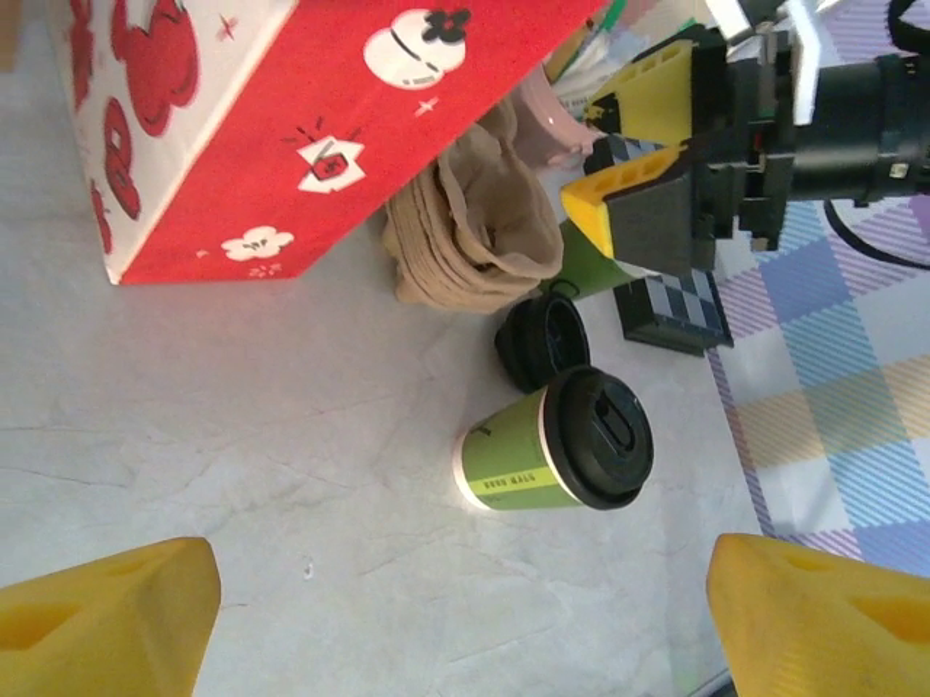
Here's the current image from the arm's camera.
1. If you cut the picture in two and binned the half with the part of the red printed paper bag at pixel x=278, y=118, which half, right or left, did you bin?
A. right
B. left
B
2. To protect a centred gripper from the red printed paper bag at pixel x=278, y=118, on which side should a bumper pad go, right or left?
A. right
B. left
B
